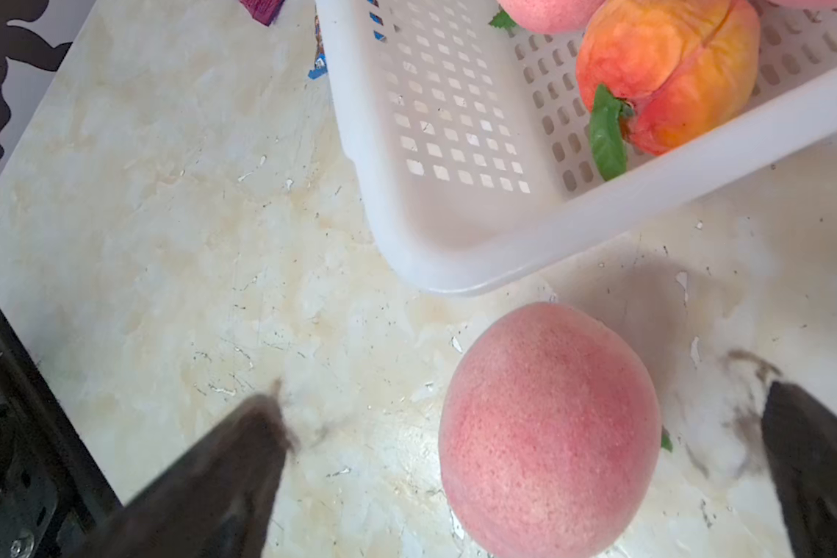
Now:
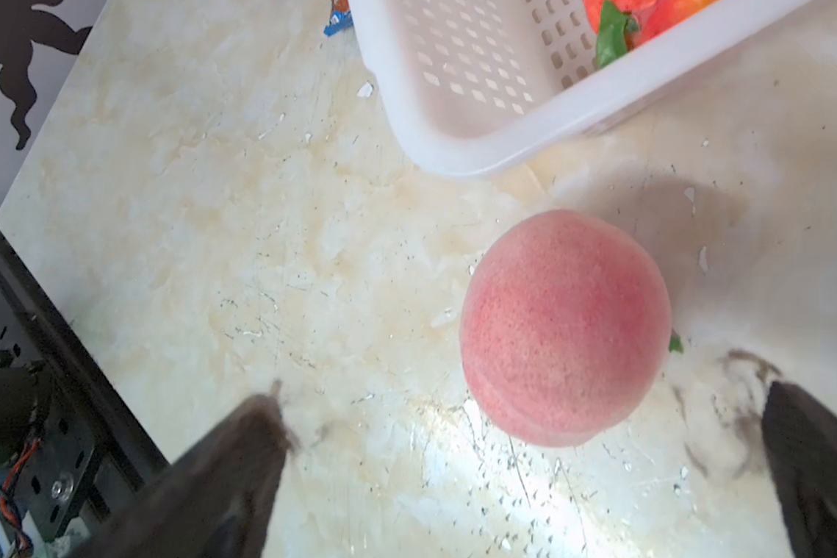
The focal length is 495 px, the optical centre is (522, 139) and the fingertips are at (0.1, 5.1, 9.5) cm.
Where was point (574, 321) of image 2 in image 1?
[558, 451]
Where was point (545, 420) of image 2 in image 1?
[526, 552]
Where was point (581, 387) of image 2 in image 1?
[565, 523]
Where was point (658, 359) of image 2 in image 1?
[648, 479]
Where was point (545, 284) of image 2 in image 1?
[529, 406]
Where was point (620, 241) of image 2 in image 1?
[609, 348]
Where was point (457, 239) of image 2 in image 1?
[441, 307]
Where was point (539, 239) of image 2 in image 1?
[524, 349]
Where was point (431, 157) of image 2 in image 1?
[409, 266]
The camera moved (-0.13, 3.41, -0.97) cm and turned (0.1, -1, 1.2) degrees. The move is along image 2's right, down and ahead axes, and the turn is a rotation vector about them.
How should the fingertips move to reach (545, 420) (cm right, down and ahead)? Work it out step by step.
Match in image 1: (526, 552)
Lens distortion: small
Without the rotation = (526, 552) rotated by (-0.1, 1, -1.2) degrees = (543, 553)
Parallax in y = 553 − 420 = 133 px
Pixels from centre = 553 − 139 = 414 px
Depth = (focal length × move down − pixels from centre × move ahead) / parallax = (495 × 3.41 − 414 × (-0.97)) / 133 = (1687.95 − (-401.58)) / 133 = 2089.53 / 133 = 15.7 cm
Right of the camera ≈ 0.7 cm
Down from the camera ≈ 8.3 cm
Offset = (right, down, depth) − fingertips = (0.7, 8.3, 15.7) − (0.1, 5.1, 9.5) = (0.6, 3.2, 6.2) cm
Between the fingers? no
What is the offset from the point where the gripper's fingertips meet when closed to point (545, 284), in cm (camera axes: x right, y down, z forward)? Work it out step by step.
Match in image 1: (529, 406)
Lens distortion: small
Without the rotation = (529, 406) rotated by (-0.1, 1, -1.2) degrees = (543, 407)
Parallax in y = 407 − 284 = 123 px
Pixels from centre = 407 − 139 = 268 px
Depth = (focal length × move down − pixels from centre × move ahead) / parallax = (495 × 3.41 − 268 × (-0.97)) / 123 = (1687.95 − (-259.96)) / 123 = 1947.91 / 123 = 15.8 cm
Right of the camera ≈ 0.7 cm
Down from the camera ≈ 4.4 cm
Offset = (right, down, depth) − fingertips = (0.7, 4.4, 15.8) − (0.1, 5.1, 9.5) = (0.6, -0.7, 6.3) cm
Between the fingers? no
